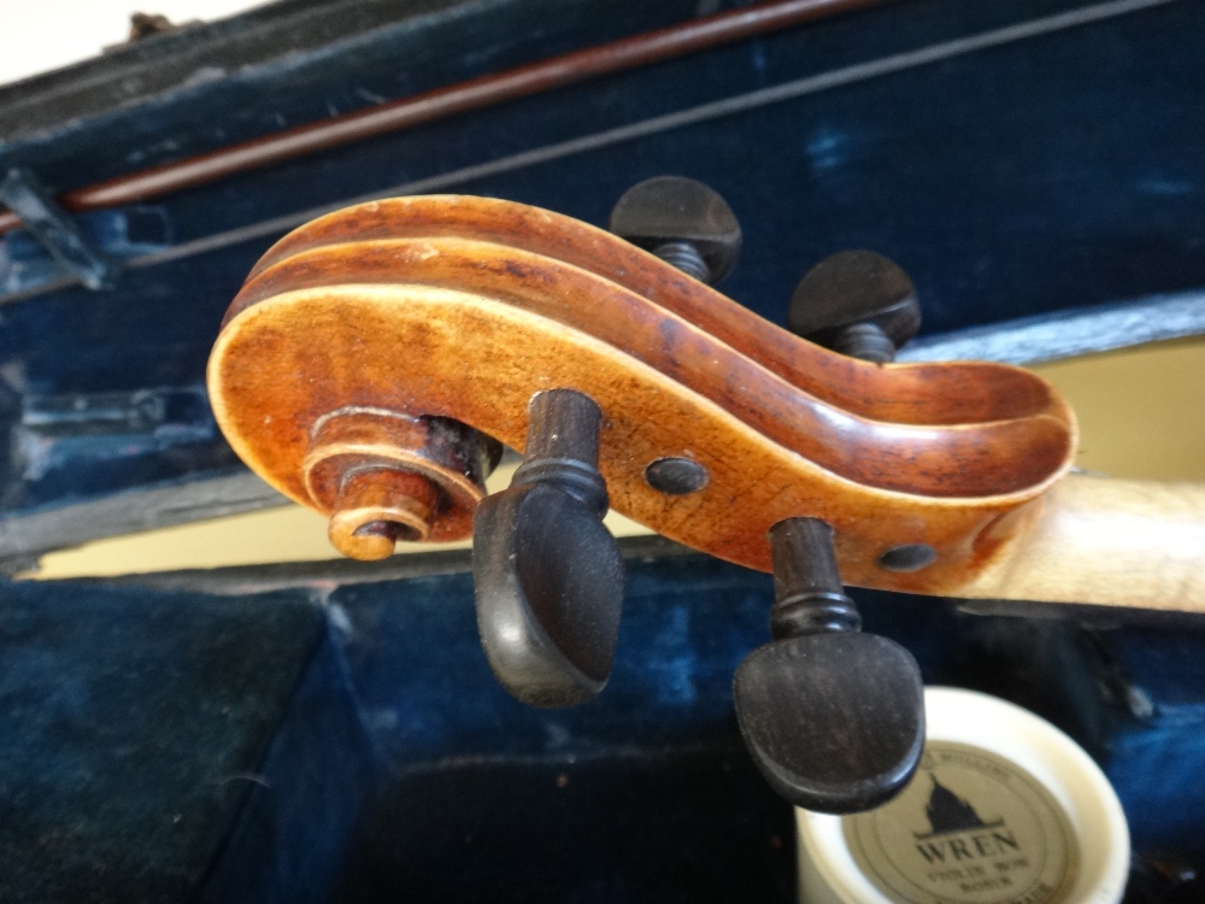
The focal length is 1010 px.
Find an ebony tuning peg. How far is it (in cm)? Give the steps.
Pixel: (550, 563)
Endpoints: (545, 705), (557, 389)
Apparent span = √((557 - 545)² + (705 - 389)²) = 316 px
Physical span ≈ 3.7 cm
Distance = focal length · physical span / apparent span = 1010 · 3.7 / 316 = 11.8 cm
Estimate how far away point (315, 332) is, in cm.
14.3
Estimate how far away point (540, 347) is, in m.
0.140
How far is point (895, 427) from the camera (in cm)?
16.3
